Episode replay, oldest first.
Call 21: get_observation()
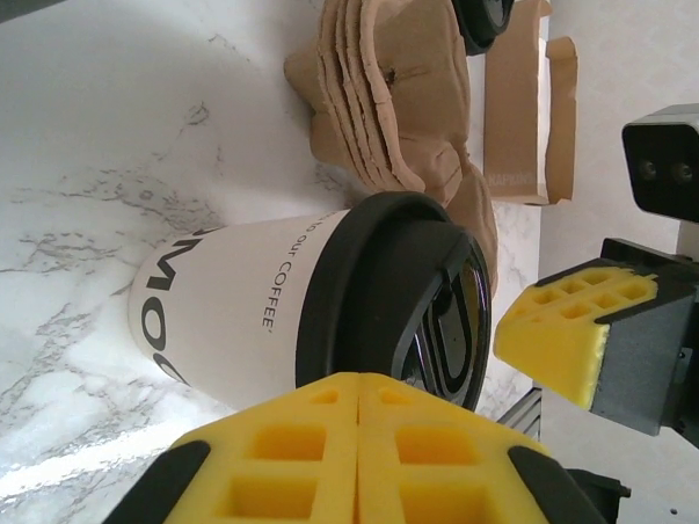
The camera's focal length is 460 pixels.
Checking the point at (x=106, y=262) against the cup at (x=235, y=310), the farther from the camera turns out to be the point at (x=106, y=262).
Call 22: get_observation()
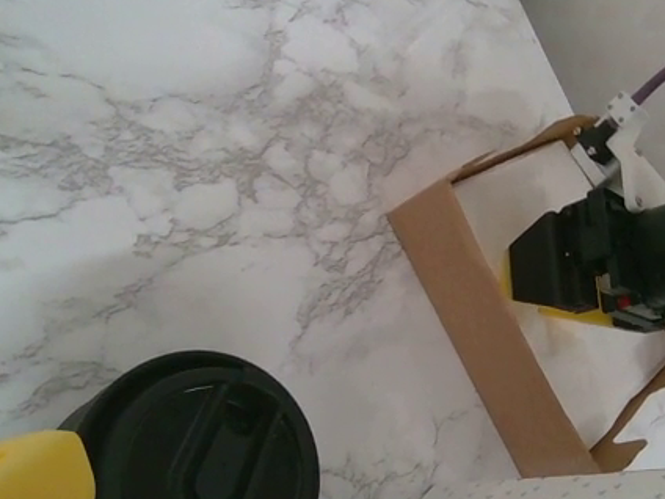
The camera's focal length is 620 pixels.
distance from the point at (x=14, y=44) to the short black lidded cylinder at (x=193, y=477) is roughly 219 millimetres
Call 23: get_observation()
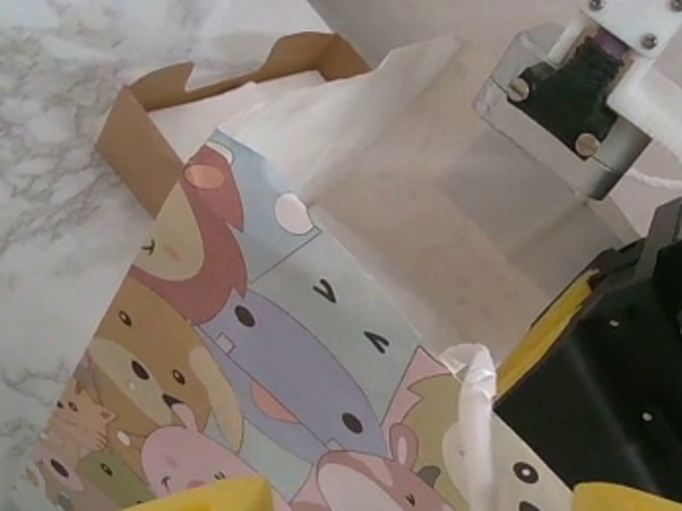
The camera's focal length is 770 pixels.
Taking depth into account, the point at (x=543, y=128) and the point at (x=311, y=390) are 83 millimetres apart.
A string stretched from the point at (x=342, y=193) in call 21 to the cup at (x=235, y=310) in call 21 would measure 171 millimetres.
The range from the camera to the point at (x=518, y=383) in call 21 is 668 millimetres.
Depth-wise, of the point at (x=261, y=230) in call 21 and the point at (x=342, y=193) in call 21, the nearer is the point at (x=261, y=230) in call 21.
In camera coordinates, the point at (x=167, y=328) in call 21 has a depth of 155 millimetres.
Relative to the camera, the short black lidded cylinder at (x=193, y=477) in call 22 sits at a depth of 198 millimetres.
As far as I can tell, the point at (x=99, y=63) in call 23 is 541 millimetres from the camera.
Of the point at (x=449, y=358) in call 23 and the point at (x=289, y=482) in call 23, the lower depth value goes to the point at (x=449, y=358) in call 23.
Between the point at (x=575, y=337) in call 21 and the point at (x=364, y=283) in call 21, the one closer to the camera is the point at (x=364, y=283) in call 21.
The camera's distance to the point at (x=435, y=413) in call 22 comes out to 356 millimetres.
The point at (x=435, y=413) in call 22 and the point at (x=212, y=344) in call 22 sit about 141 millimetres from each other.
